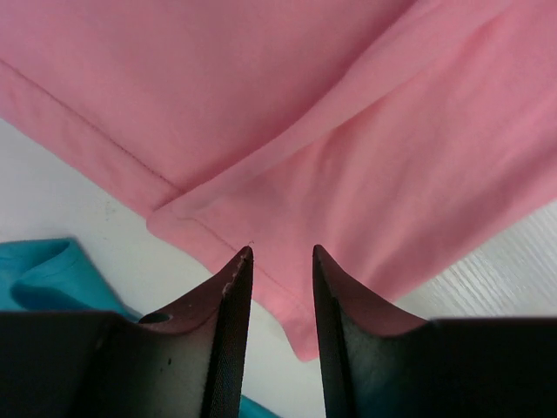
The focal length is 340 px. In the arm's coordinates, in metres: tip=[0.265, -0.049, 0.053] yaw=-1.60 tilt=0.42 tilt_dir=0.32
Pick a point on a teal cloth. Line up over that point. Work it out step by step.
Teal cloth: pixel (47, 274)
Where the gripper would land: (290, 212)
Error right in the picture ~ -0.145 m
Error up in the picture ~ -0.041 m
Picture right, in the arm's axes = (cos(yaw), sin(yaw)) = (cos(-1.60), sin(-1.60)) = (-0.029, -1.000)
Picture up, in the arm's axes = (-sin(yaw), cos(yaw)) = (1.000, -0.029)
Move = error right * picture right + error up * picture up = -0.145 * (-0.029, -1.000) + (-0.041) * (1.000, -0.029) = (-0.037, 0.146) m
New position = tip + move = (0.265, -0.049) + (-0.037, 0.146) = (0.228, 0.097) m
Length of the move = sqrt((-0.037)**2 + 0.146**2) = 0.151 m
Lined up before the move (within 0.02 m)? 0.151 >= 0.02, so no
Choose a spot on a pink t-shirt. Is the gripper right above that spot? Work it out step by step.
Pink t-shirt: pixel (379, 131)
Where the gripper would land: (290, 212)
Error right in the picture ~ 0.041 m
Error up in the picture ~ 0.046 m
Picture right, in the arm's axes = (cos(yaw), sin(yaw)) = (cos(-1.60), sin(-1.60)) = (-0.029, -1.000)
Picture up, in the arm's axes = (-sin(yaw), cos(yaw)) = (1.000, -0.029)
Move = error right * picture right + error up * picture up = 0.041 * (-0.029, -1.000) + 0.046 * (1.000, -0.029) = (0.045, -0.042) m
New position = tip + move = (0.265, -0.049) + (0.045, -0.042) = (0.310, -0.091) m
Length of the move = sqrt(0.045**2 + (-0.042)**2) = 0.062 m
Lined up (within 0.02 m)? 0.062 >= 0.02, so no
